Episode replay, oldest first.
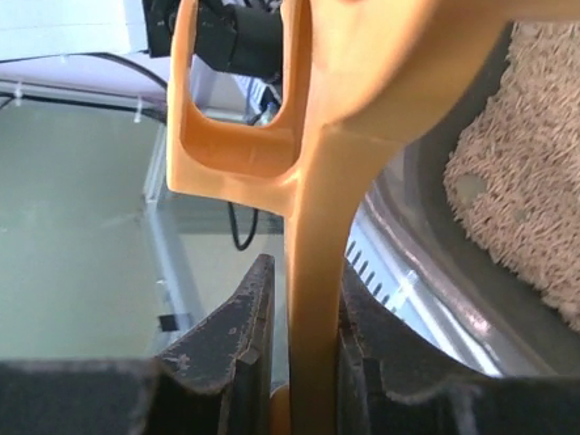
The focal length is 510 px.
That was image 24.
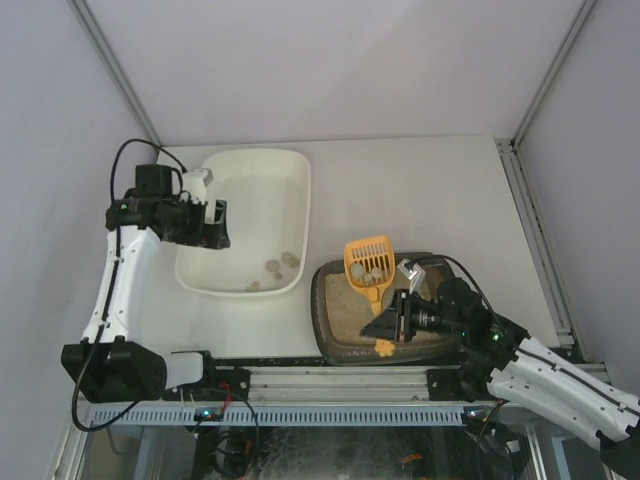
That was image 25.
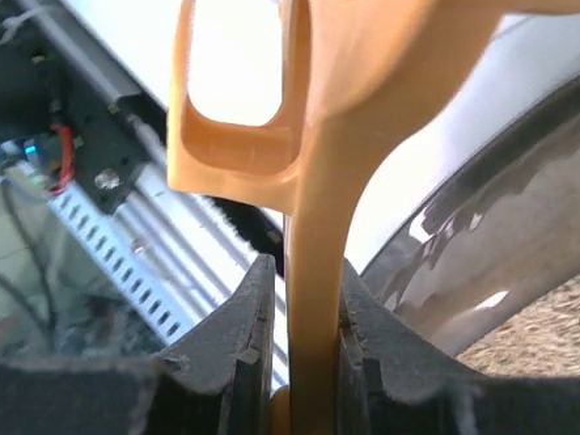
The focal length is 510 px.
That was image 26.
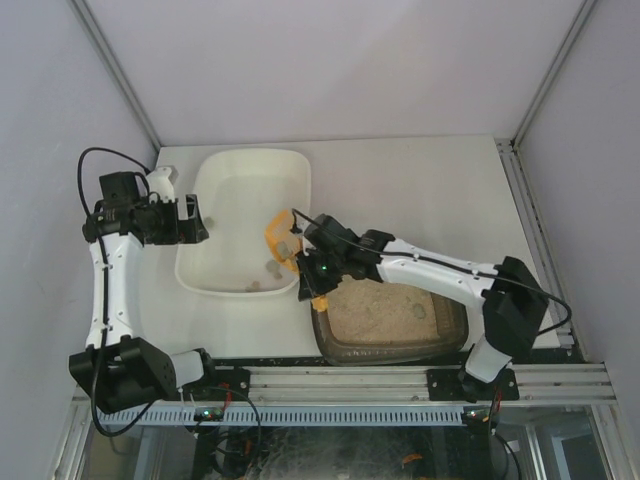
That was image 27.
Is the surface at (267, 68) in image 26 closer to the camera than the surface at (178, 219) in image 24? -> Yes.
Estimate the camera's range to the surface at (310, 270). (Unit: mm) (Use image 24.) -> Roughly 83 millimeters.
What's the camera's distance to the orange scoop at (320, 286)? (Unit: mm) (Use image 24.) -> Roughly 84 millimeters.
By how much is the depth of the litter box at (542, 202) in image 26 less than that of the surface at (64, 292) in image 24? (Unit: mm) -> 913 millimeters.
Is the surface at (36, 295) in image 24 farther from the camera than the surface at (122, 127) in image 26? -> Yes.
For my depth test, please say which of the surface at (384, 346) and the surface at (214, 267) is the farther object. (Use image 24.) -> The surface at (214, 267).
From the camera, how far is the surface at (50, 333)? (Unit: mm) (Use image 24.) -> Roughly 1139 millimeters.
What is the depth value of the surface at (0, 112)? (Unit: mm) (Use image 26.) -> Roughly 319 millimeters.
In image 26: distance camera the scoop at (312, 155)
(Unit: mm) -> Roughly 70 millimeters.
